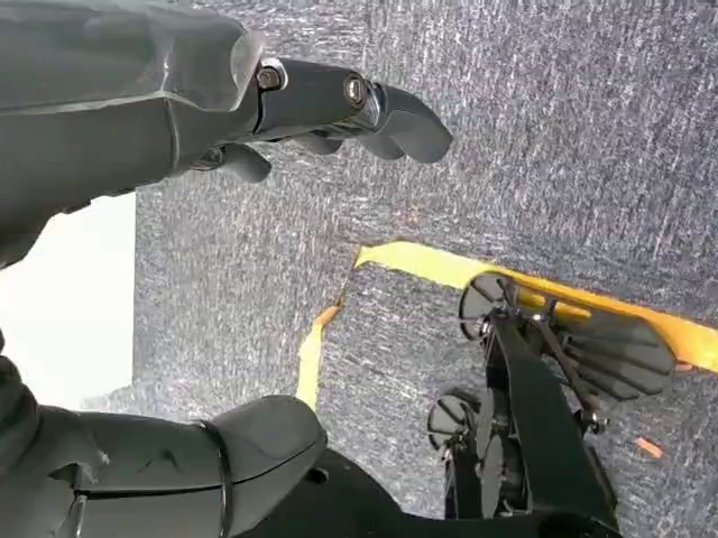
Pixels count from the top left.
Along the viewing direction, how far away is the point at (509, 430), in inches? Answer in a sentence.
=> Looking through the camera, the point at (509, 430) is about 13.3 in away.
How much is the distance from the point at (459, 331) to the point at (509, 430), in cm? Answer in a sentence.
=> A string stretched from the point at (459, 331) to the point at (509, 430) would measure 31.1 cm.
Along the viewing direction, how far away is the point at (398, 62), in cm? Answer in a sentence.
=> The point at (398, 62) has a depth from the camera of 62.5 cm.
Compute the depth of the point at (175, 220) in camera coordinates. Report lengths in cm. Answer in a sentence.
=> Relative to the camera, the point at (175, 220) sits at a depth of 97.1 cm.
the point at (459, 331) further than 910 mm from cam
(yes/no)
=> No.
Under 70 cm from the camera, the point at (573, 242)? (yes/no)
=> Yes.
